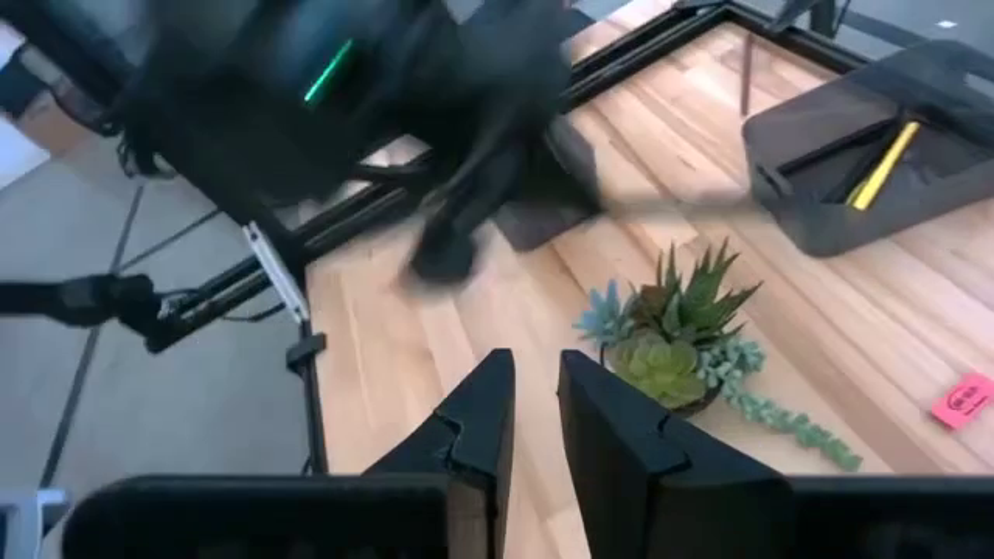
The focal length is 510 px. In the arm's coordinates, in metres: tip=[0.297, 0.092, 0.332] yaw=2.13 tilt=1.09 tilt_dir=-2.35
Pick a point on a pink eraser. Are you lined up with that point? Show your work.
Pink eraser: at (960, 404)
Spot straight below the gripper: below the image
Error right in the image ≈ 0.203 m
Error up in the image ≈ 0.104 m
Image right, in the arm's axes = (cos(yaw), sin(yaw)) = (cos(2.13), sin(2.13)) = (-0.531, 0.848)
Image up, in the arm's axes = (-sin(yaw), cos(yaw)) = (-0.848, -0.531)
Move = error right × image right + error up × image up = 0.203 × (-0.531, 0.848) + 0.104 × (-0.848, -0.531) = (-0.196, 0.117) m
Goal = tip + move = (0.297, 0.092) + (-0.196, 0.117) = (0.101, 0.209) m
Length of the move = √((-0.196)² + 0.117²) = 0.228 m
Lined up (within 0.02 m)? 0.228 ≥ 0.02, so no
